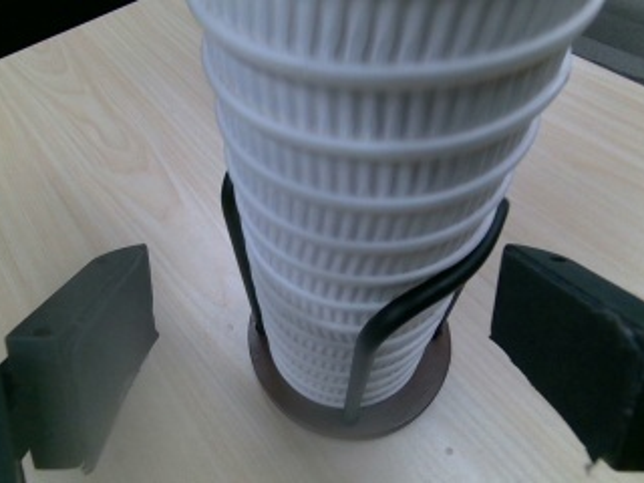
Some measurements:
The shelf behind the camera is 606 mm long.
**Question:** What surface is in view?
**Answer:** A light wood-grain tabletop.

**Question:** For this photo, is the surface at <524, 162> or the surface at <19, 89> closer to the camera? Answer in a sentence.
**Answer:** The nearer to the camera, of the surface at <524, 162> and the surface at <19, 89>, is the surface at <524, 162>.

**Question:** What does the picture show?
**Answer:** A tall stack of white ribbed cups stands in a dark holder with a round base, between two black gripper fingers.

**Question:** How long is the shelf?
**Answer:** 606 mm

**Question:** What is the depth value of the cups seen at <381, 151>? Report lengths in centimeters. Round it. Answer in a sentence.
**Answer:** The cups seen at <381, 151> is at a depth of 8 cm.

